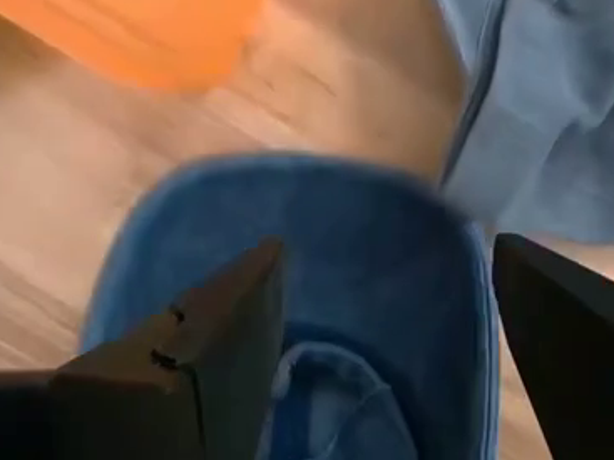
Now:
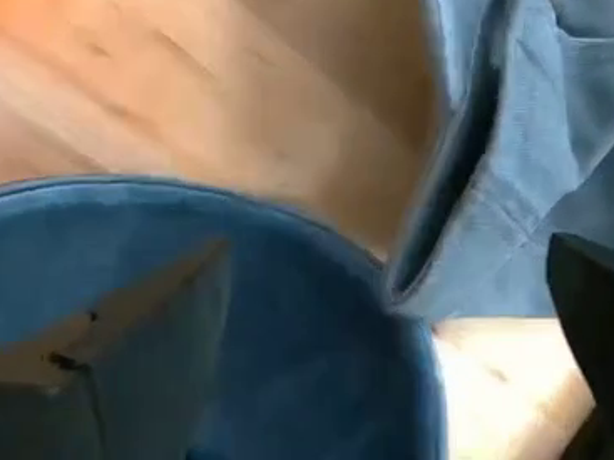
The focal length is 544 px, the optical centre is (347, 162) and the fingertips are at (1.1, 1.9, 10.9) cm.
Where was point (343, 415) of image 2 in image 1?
[426, 300]
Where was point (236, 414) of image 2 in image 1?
[359, 303]
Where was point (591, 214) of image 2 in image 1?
out of view
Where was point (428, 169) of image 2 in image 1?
[456, 118]
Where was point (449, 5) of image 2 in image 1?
[463, 12]
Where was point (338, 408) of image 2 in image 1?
[423, 295]
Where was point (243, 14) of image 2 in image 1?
[348, 51]
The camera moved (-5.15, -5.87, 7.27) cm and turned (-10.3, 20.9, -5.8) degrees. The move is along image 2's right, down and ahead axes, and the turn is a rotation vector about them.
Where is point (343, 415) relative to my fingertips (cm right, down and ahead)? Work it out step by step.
Match in image 1: (426, 300)
Lens distortion: small
With the camera's turn undone = (426, 300) rotated by (10.3, -20.9, 5.8) degrees = (216, 197)
Disparity in y = 197 - 415 = -218 px
Pixels from centre = 197 - 162 = 35 px
Depth = (focal length · move down - pixels from centre · move ahead) / disparity = (544 · (-5.87) - 35 · 7.27) / (-218) = (-3193.28 - 254.45) / (-218) = -3447.73 / (-218) = 15.8 cm
Right of the camera = (x - centre x) · depth / focal length = (343 - 347) · 15.8 / 544 = -0.1 cm
Down from the camera = (y - centre y) · depth / focal length = (415 - 162) · 15.8 / 544 = 7.3 cm
Offset = (right, down, depth) - fingertips = (-0.1, 7.3, 15.8) - (1.1, 1.9, 10.9) = (-1.2, 5.4, 4.9) cm
Between the fingers? no
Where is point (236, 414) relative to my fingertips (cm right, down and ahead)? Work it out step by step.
Match in image 1: (359, 303)
Lens distortion: small
With the camera's turn undone = (359, 303) rotated by (10.3, -20.9, 5.8) degrees = (145, 197)
Disparity in y = 197 - 414 = -217 px
Pixels from centre = 197 - 162 = 35 px
Depth = (focal length · move down - pixels from centre · move ahead) / disparity = (544 · (-5.87) - 35 · 7.27) / (-217) = (-3193.28 - 254.45) / (-217) = -3447.73 / (-217) = 15.9 cm
Right of the camera = (x - centre x) · depth / focal length = (236 - 347) · 15.9 / 544 = -3.2 cm
Down from the camera = (y - centre y) · depth / focal length = (414 - 162) · 15.9 / 544 = 7.4 cm
Offset = (right, down, depth) - fingertips = (-3.2, 7.4, 15.9) - (1.1, 1.9, 10.9) = (-4.3, 5.5, 5.0) cm
Between the fingers? no
